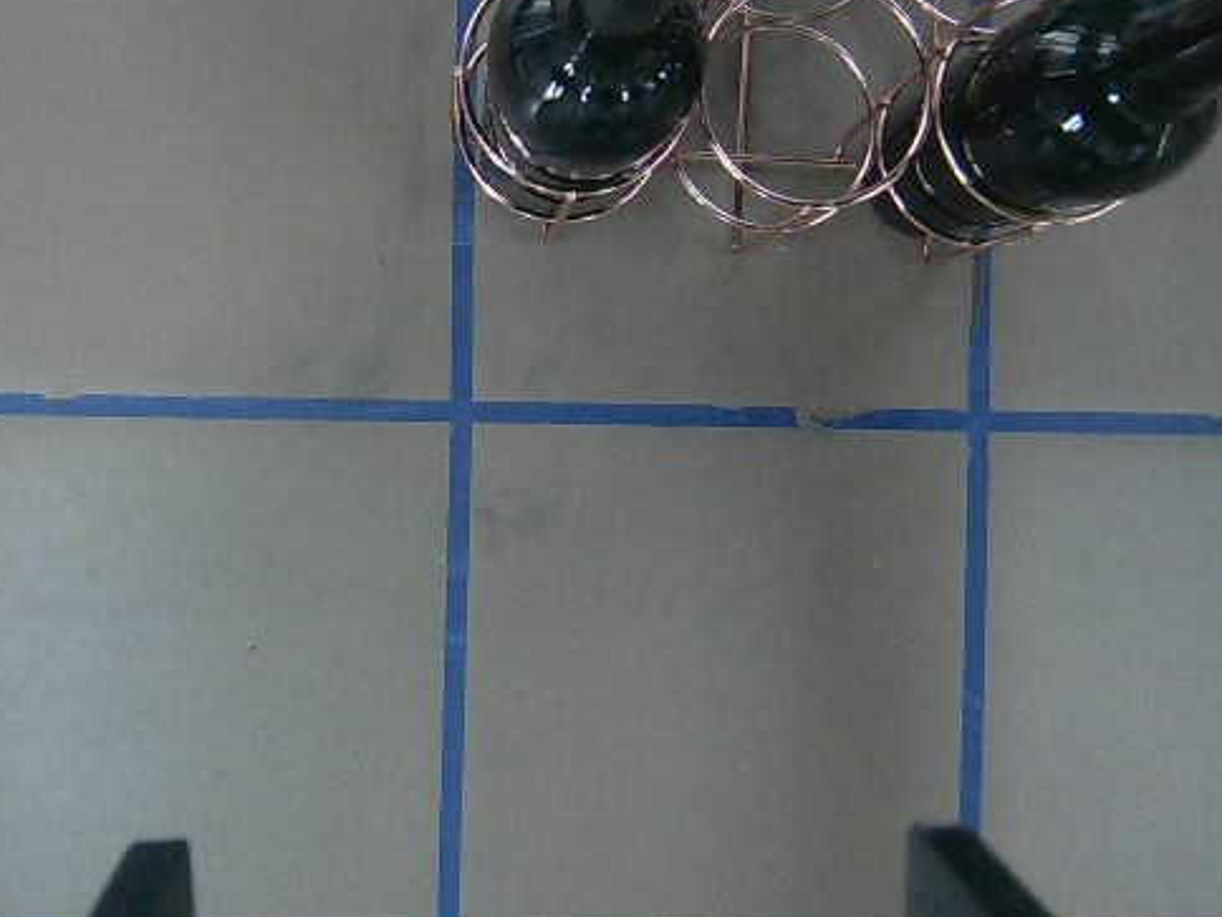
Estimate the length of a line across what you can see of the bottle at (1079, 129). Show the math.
Physical span ~ 6.7 cm
Endpoints: (1043, 7), (1101, 203)
Apparent span = sqrt((1101 - 1043)**2 + (203 - 7)**2) = 204 px
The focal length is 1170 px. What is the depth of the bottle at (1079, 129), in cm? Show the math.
Depth = focal length * physical span / apparent span = 1170 * 6.7 / 204 = 38.4 cm
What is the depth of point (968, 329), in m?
0.537
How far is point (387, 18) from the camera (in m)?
0.534
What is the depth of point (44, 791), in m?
0.530
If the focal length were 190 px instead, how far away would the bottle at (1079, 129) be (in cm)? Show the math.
Depth = focal length * physical span / apparent span = 190 * 6.7 / 204 = 6.2 cm
